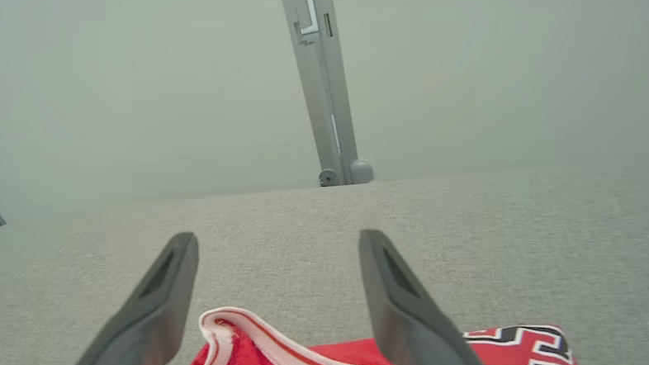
- What's the range from the camera to the spot at [437, 356]? Report lengths in millimetres.
- 73 millimetres.
- Is the spot at [587, 203] in front of the spot at [435, 70], as seen from the camera?
- Yes.
- Which is farther from the spot the photo was taken from, the spot at [540, 139] or the spot at [497, 361]?
- The spot at [540, 139].
- Find which of the spot at [539, 45] and the spot at [101, 123] lies farther from the camera.
- The spot at [101, 123].
- Tell me the distance between the spot at [539, 45] and the spot at [497, 361]. Report lengths in millimetres.
- 505 millimetres.
